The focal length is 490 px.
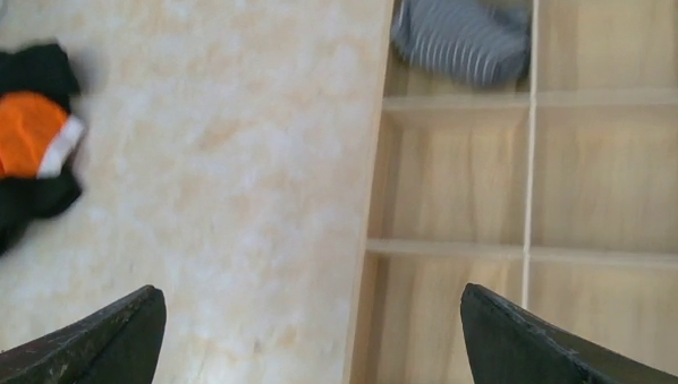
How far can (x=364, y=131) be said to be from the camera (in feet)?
1.429

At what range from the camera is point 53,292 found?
0.475 m

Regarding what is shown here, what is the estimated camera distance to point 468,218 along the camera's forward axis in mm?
381

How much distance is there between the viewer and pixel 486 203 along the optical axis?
1.252 ft

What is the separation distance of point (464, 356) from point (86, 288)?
0.358 meters

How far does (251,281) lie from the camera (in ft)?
1.378

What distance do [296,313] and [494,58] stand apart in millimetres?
248

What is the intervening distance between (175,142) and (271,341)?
22.5 cm

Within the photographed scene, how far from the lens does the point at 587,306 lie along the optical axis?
336mm

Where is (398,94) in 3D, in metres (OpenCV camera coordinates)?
(0.051, -0.084, 0.434)

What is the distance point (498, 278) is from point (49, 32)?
0.587m

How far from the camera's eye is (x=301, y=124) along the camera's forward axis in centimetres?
45.6

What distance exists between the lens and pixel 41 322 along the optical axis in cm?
46.8

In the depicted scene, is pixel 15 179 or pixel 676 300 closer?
pixel 676 300

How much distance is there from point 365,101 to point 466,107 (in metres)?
0.106

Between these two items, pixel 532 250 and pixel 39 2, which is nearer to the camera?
pixel 532 250

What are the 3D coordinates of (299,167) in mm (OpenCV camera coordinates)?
(-35, -22, 442)

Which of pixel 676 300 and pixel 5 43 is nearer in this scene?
pixel 676 300

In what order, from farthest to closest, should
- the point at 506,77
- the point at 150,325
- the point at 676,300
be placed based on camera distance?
1. the point at 506,77
2. the point at 676,300
3. the point at 150,325

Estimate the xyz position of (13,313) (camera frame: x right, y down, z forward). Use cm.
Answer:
(-33.4, 12.4, 48.2)

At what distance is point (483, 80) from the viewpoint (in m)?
0.372

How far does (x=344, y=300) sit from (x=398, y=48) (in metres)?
0.210

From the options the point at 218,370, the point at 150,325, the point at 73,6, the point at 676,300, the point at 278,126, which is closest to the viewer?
the point at 150,325
